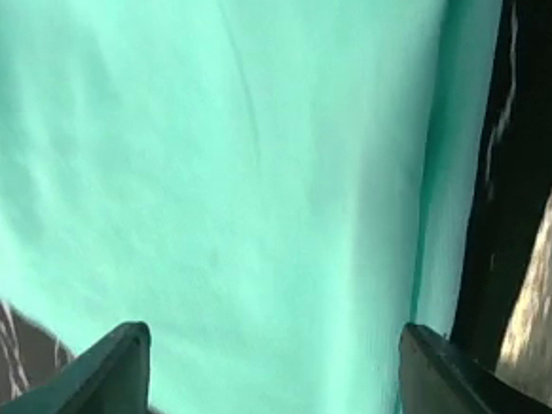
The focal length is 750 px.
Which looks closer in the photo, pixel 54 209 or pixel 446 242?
pixel 446 242

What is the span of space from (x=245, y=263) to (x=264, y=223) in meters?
0.017

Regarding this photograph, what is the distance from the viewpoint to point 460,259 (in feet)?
0.597

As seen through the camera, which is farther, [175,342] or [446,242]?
[175,342]

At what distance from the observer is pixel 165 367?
26.3 centimetres

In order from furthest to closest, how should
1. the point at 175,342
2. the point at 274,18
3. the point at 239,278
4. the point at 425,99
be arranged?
1. the point at 175,342
2. the point at 239,278
3. the point at 274,18
4. the point at 425,99

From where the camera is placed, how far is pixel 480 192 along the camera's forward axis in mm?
187

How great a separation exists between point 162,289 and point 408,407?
13.1 centimetres

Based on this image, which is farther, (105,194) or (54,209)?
(54,209)

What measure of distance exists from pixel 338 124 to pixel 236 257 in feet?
0.204

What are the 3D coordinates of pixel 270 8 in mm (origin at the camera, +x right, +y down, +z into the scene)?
(-1, -47, 180)

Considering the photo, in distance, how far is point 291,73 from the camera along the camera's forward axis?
185 mm

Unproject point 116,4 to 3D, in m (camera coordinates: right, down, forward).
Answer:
(-0.047, -0.060, 0.223)

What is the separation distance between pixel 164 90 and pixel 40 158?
0.255 feet

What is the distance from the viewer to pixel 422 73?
0.158 m

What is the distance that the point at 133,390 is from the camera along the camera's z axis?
0.437 feet

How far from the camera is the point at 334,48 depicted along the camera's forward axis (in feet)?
0.565

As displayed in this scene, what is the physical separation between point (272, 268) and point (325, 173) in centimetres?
3.9

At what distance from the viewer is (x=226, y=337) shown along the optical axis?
0.238 m

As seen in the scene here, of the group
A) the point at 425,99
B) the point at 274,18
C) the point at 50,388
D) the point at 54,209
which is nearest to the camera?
the point at 50,388

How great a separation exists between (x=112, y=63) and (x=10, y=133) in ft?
0.229

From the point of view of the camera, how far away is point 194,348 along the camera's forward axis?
25.0 cm

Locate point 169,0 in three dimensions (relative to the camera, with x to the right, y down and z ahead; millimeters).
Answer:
(-29, -56, 206)
